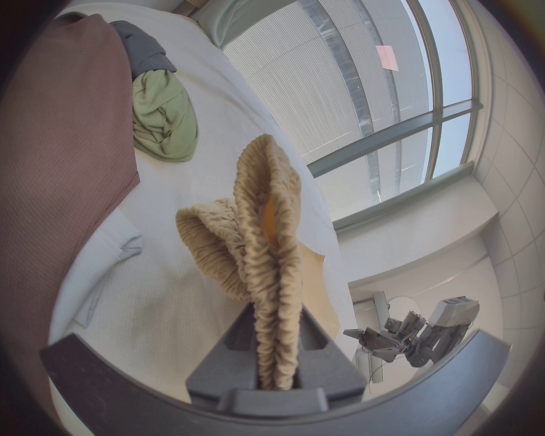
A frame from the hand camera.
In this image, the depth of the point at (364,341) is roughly 26.0 cm.
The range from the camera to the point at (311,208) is 71.7 cm.
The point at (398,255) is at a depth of 149.5 cm.
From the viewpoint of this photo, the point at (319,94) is 90.0 cm away.
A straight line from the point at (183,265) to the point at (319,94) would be 135.3 cm long.
